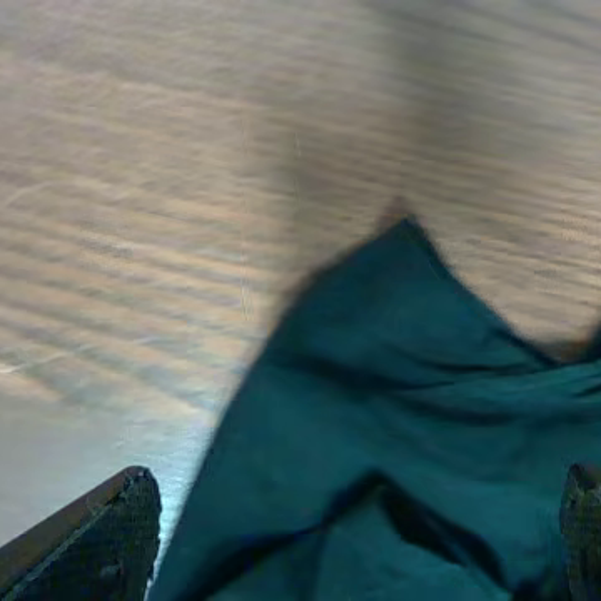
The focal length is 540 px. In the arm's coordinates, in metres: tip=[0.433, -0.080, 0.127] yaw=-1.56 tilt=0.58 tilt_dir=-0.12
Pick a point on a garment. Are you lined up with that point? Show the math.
Garment: pixel (408, 428)
Spot straight below the gripper: (321, 417)
Error right in the picture ≈ 0.036 m
Error up in the picture ≈ -0.004 m
Picture right, in the arm's axes = (cos(yaw), sin(yaw)) = (cos(-1.56), sin(-1.56)) = (0.011, -1.000)
Picture up, in the arm's axes = (-sin(yaw), cos(yaw)) = (1.000, 0.011)
Move = error right · picture right + error up · picture up = 0.036 · (0.011, -1.000) + (-0.004) · (1.000, 0.011) = (-0.004, -0.036) m
New position = tip + move = (0.433, -0.080) + (-0.004, -0.036) = (0.429, -0.116) m
Distance to move = √((-0.004)² + (-0.036)²) = 0.036 m
Lined up (within 0.02 m)? 0.036 ≥ 0.02, so no
